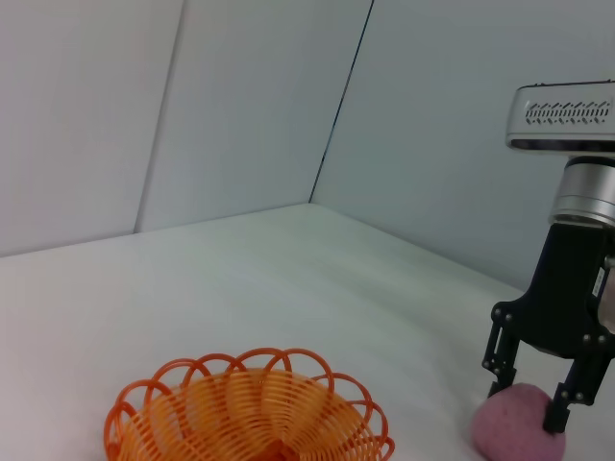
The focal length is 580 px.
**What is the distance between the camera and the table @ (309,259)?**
approx. 26.3 in

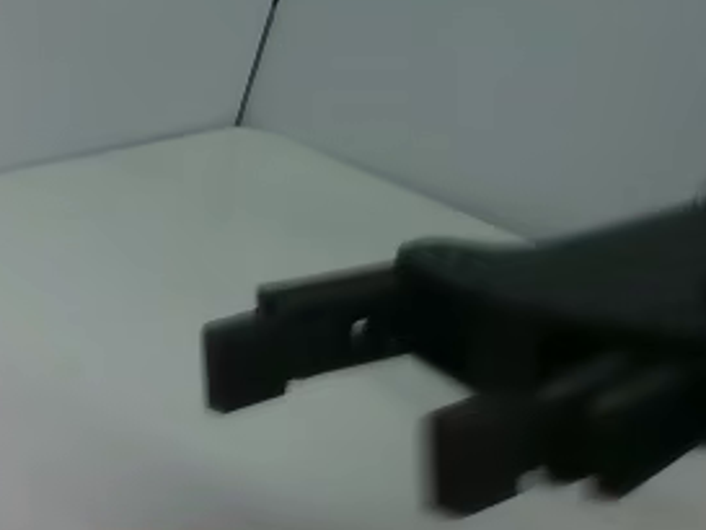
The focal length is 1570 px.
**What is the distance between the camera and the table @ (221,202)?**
approx. 29.8 in

